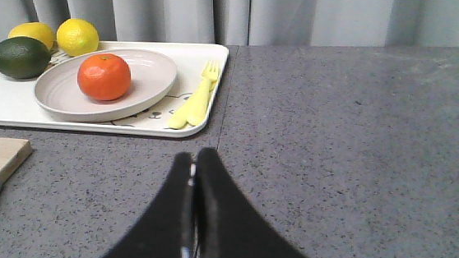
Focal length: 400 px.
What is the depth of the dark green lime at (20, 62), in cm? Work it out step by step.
Real size ≈ 6.4 cm
Edge pixels: (20, 36), (20, 78)
Size in the image = 78 − 36 = 42 px
Distance = focal length × real size / size in the image = 400 × 6.4 / 42 = 61.0 cm
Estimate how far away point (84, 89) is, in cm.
53.3
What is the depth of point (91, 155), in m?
0.46
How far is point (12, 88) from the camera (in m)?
0.61
